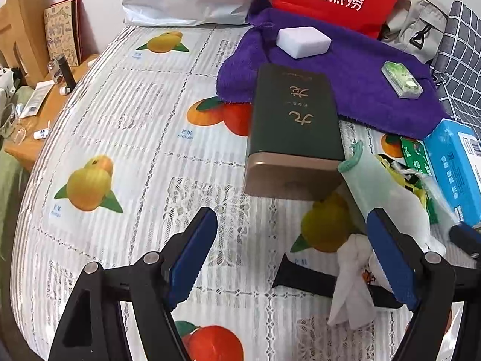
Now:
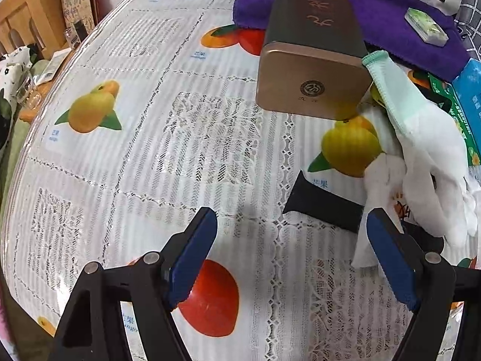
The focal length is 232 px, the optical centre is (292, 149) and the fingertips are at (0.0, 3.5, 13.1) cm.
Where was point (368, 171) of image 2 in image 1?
[340, 252]
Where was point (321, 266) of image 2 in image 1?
[304, 324]
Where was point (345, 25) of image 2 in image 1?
[323, 117]
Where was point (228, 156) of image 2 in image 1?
[224, 243]
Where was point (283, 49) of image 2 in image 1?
[268, 161]
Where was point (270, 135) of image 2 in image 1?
[257, 221]
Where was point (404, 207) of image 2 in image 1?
[370, 274]
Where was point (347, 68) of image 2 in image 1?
[324, 172]
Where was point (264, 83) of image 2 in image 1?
[250, 181]
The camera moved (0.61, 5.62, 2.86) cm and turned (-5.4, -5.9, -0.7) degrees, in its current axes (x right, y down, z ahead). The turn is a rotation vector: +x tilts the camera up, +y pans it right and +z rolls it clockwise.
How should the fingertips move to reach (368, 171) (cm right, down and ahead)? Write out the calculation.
Same point in image 1: (340, 252)
Lens distortion: too large to triangulate
Depth ≈ 16.1 cm
Right of the camera ≈ 5.5 cm
Down from the camera ≈ 1.6 cm
Offset = (right, down, depth) - fingertips = (5.5, 1.6, 16.1) - (0.0, 3.5, 13.1) = (5.5, -1.9, 3.0) cm
Between the fingers? no
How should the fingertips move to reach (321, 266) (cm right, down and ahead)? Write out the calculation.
Same point in image 1: (304, 324)
Lens distortion: too large to triangulate
Depth ≈ 13.9 cm
Right of the camera ≈ 1.9 cm
Down from the camera ≈ 7.8 cm
Offset = (right, down, depth) - fingertips = (1.9, 7.8, 13.9) - (0.0, 3.5, 13.1) = (1.9, 4.3, 0.8) cm
Between the fingers? no
